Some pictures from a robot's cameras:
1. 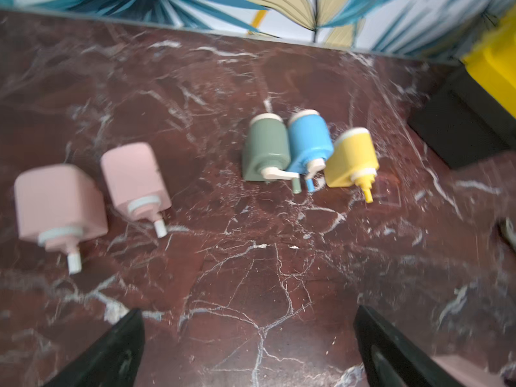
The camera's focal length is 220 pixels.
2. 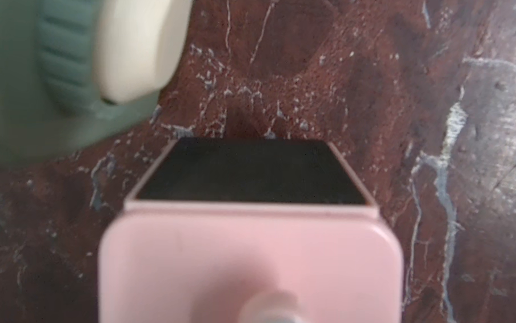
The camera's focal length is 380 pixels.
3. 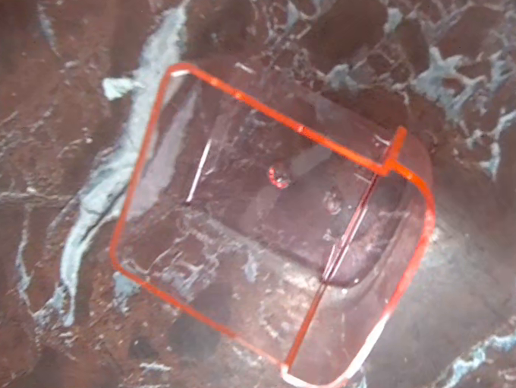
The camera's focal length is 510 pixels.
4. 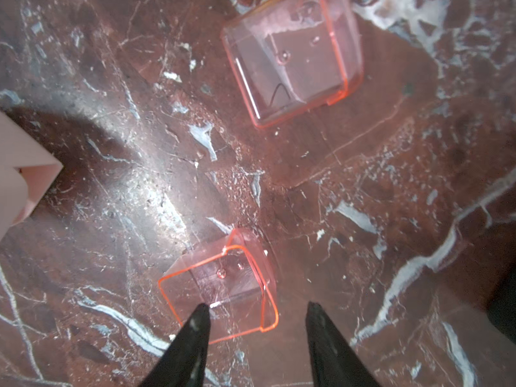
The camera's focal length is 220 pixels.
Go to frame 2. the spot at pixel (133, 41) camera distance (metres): 0.061
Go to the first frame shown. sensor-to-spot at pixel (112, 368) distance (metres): 0.073
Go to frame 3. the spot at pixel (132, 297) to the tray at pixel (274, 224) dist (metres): 0.053
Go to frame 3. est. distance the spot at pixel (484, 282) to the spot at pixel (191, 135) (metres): 0.087
